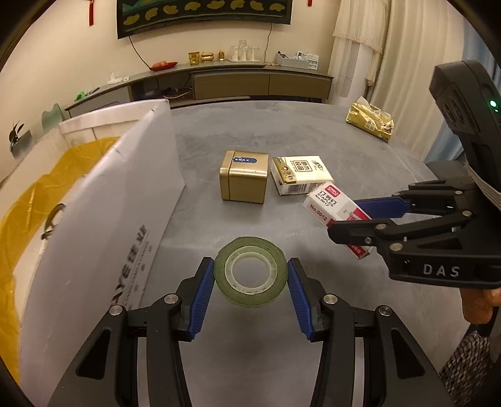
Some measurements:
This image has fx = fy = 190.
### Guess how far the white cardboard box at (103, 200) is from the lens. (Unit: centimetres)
Roughly 9.5 cm

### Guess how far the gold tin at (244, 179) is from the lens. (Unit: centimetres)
Roughly 20.4 cm

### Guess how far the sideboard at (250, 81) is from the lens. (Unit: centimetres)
Roughly 120.7 cm

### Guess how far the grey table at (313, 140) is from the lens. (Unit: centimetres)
Roughly 34.4 cm

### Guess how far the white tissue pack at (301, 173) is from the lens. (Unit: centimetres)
Roughly 23.6 cm

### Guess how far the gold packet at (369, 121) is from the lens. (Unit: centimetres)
Roughly 38.8 cm

